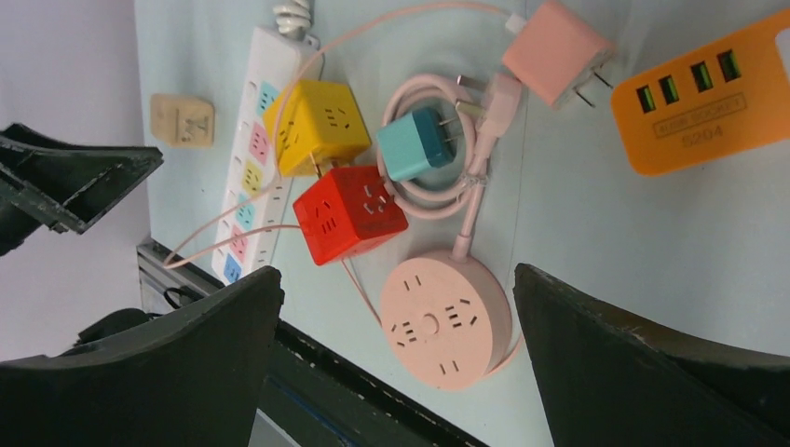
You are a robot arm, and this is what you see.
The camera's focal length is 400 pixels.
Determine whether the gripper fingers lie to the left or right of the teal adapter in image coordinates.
left
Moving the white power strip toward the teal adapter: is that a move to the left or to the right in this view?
right
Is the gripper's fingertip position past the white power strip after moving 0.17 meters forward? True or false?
false
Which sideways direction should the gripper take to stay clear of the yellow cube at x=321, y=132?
right
